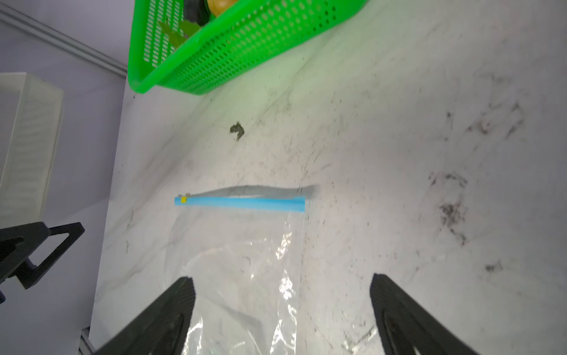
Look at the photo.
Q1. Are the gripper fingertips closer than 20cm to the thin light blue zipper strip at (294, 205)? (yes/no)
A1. Yes.

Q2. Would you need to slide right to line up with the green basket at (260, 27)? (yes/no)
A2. No.

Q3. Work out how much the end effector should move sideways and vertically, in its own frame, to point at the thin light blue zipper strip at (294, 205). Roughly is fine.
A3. Right 2cm, then down 3cm.

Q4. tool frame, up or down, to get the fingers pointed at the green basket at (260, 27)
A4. Up.

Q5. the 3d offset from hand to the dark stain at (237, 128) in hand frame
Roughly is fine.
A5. Left 6cm, then up 1cm, then forward 22cm.

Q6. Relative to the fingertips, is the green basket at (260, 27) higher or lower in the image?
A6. Higher.

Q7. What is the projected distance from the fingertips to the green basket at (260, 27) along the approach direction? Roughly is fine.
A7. 18cm.

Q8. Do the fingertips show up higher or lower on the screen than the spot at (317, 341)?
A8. Higher.

